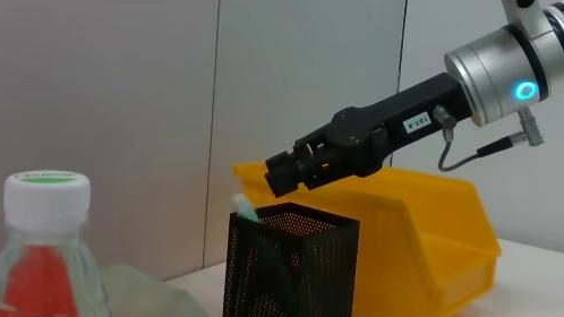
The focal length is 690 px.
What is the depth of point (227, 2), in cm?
69.3
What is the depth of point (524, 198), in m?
0.939
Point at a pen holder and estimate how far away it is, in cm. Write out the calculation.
Location: (291, 257)
Opposite edges: (225, 290), (352, 300)
Size in the image = √((352 − 225)² + (300 − 290)²) = 127 px
Real size ≈ 9.6 cm
Depth = focal length × real size ÷ size in the image = 690 × 9.6 ÷ 127 = 52.2 cm
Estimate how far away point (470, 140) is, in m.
0.976
